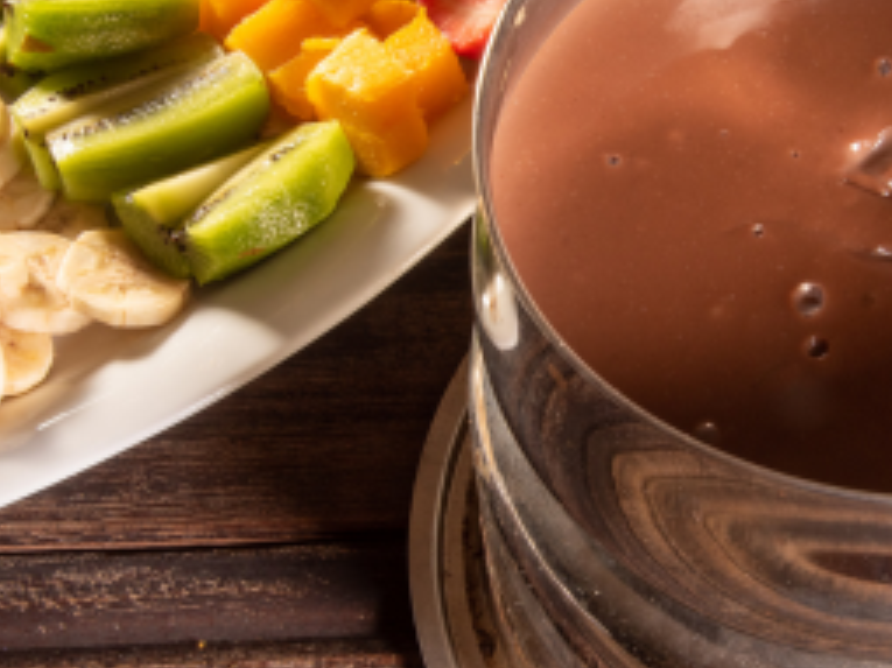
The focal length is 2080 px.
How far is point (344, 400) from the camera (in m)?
0.48
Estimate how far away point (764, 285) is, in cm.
33.5
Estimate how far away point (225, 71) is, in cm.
51.3
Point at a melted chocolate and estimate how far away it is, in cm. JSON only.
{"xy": [869, 99], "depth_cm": 35.7}
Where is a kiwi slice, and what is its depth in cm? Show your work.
Location: (162, 131)
Endpoints: (61, 173), (267, 85)
Size in pixels = √((267 − 61)² + (173 − 85)²) = 224 px
Actual size ≈ 5.4 cm
Depth = focal length × actual size / size in pixels = 2080 × 5.4 / 224 = 50.1 cm
